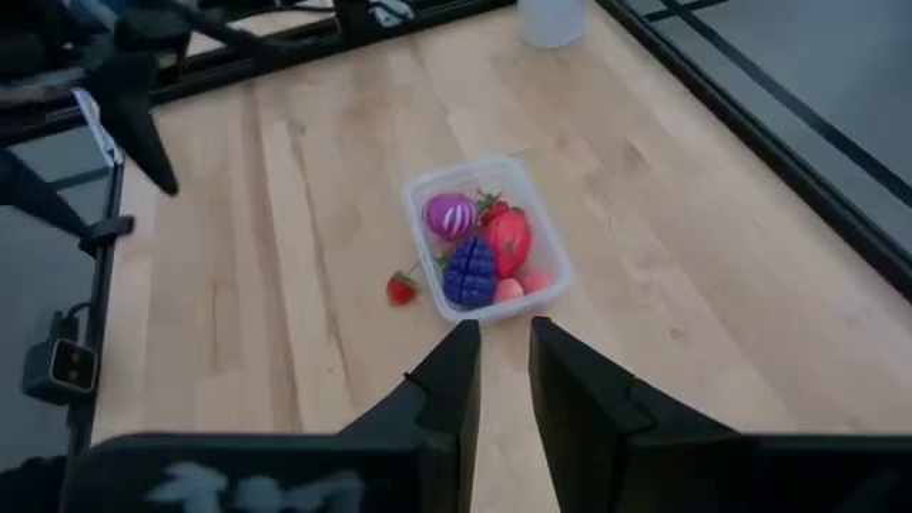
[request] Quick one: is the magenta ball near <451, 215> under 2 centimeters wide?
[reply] No.
